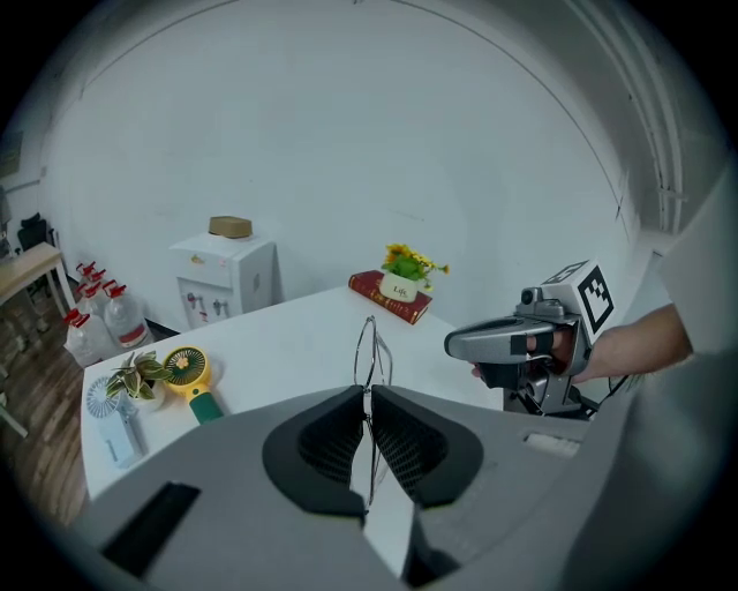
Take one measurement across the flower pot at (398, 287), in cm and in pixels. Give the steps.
Actual span ≈ 11.5 cm
Opposite edges: (381, 282), (415, 294)
Apparent span = √((415 − 381)² + (294 − 282)²) = 36 px
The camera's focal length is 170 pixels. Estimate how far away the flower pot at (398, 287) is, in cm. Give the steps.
Distance = focal length × actual span / apparent span = 170 × 11.5 / 36 = 54.3 cm
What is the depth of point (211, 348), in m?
0.263
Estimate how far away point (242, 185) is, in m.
0.561
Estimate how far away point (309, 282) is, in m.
0.800
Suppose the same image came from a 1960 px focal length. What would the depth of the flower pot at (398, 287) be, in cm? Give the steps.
Distance = focal length × actual span / apparent span = 1960 × 11.5 / 36 = 626.1 cm
